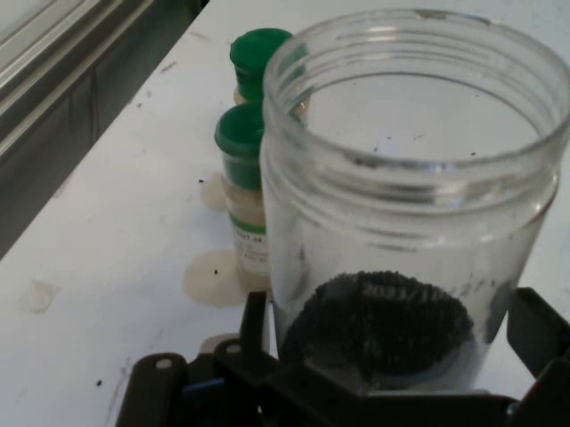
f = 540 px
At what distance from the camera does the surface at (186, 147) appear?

about 15.2 inches

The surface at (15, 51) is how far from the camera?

about 20.1 inches

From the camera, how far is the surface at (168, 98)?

about 16.9 inches

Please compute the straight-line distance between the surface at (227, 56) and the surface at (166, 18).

about 16.3 inches

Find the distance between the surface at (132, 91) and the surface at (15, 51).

about 10.9 inches

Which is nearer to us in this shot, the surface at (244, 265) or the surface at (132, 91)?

the surface at (244, 265)

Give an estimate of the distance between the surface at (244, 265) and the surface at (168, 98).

about 8.0 inches

